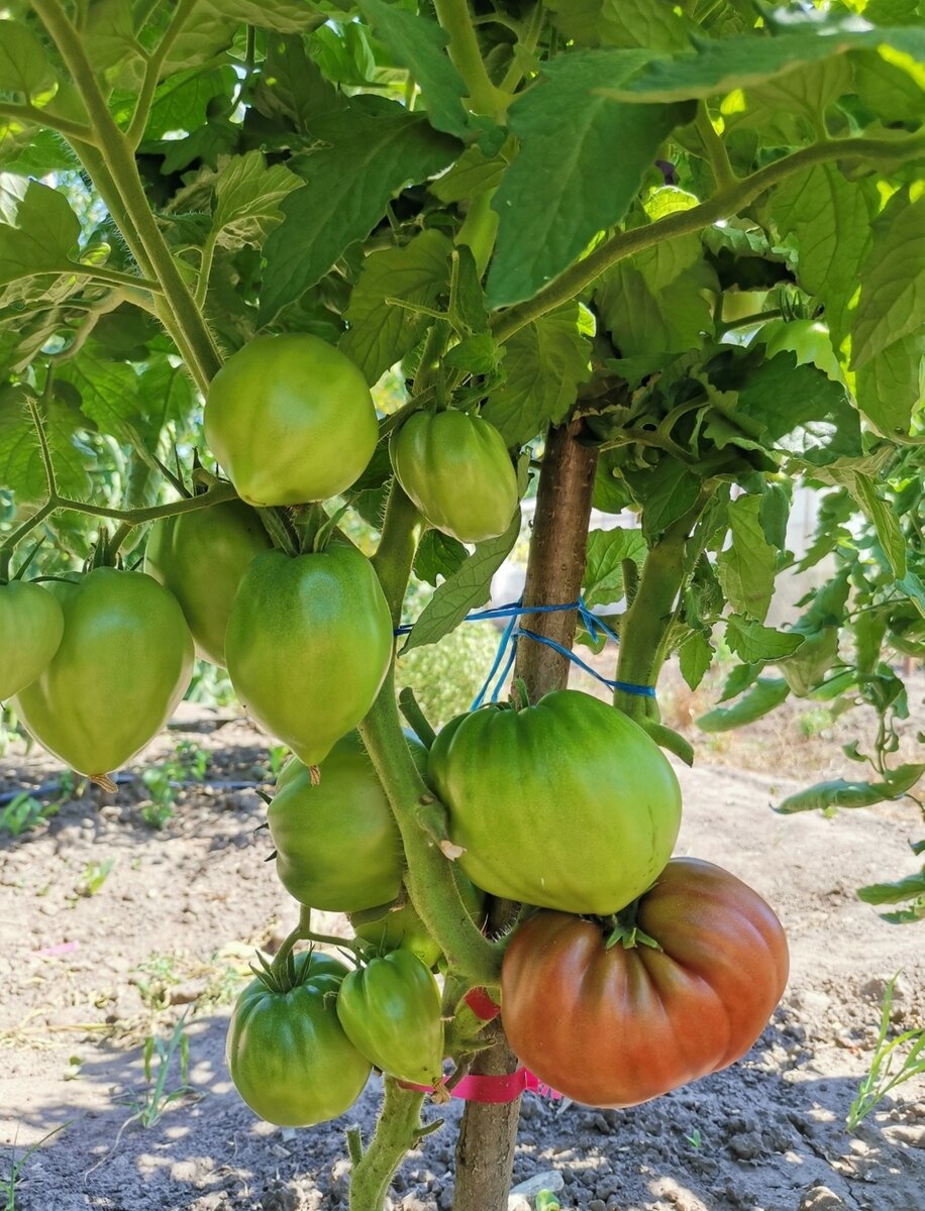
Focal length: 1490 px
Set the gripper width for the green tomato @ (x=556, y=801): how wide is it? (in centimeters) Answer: Approx. 9.2 cm.
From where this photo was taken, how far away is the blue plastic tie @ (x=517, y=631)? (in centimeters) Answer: Approx. 67.2 cm.
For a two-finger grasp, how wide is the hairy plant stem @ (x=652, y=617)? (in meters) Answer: Approx. 0.019 m.
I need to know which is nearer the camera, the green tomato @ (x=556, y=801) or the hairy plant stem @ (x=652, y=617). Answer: The green tomato.
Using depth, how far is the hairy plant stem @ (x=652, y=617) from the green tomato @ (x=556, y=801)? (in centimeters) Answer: Approx. 13.5 cm.
